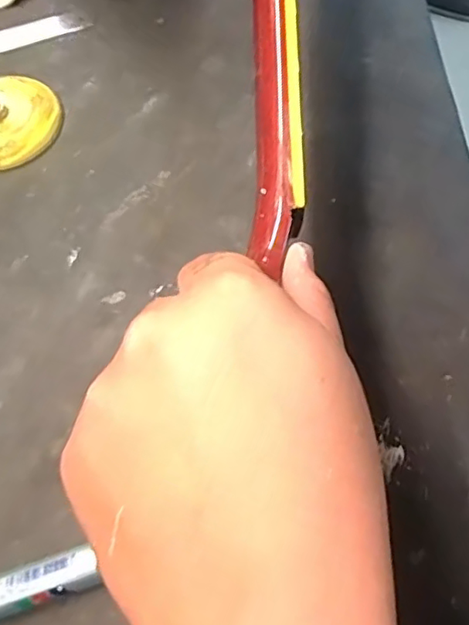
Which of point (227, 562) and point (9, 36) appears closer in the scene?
point (227, 562)

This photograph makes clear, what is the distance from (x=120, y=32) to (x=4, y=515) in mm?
305

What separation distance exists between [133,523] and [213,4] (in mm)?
357

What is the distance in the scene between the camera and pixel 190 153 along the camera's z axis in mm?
361

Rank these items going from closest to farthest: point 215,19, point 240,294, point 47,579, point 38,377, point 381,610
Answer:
point 381,610
point 240,294
point 47,579
point 38,377
point 215,19

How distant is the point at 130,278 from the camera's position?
1.098 ft

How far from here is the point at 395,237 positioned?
0.33 metres

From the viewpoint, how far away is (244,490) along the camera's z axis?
166 millimetres

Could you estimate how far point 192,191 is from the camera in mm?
353

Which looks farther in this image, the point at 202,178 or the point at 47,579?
the point at 202,178

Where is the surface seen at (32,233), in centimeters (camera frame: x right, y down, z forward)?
(-11.3, -4.6, 34.6)

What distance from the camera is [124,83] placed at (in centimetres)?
38.3

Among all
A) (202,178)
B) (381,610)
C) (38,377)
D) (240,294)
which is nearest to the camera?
(381,610)

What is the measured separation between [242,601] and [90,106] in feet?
1.03

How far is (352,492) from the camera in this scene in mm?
173

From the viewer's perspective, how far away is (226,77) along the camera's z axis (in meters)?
0.38

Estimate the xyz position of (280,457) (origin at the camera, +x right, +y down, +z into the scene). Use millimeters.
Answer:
(13, 39, 170)

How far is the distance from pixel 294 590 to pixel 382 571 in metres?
0.03

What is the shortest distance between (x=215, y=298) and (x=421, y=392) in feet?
0.52

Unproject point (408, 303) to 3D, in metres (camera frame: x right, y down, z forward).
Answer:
(0.094, -0.005, 0.318)

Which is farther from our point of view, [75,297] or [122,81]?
[122,81]

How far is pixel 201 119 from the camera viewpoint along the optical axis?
1.211 feet

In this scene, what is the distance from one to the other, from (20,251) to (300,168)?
0.571 feet
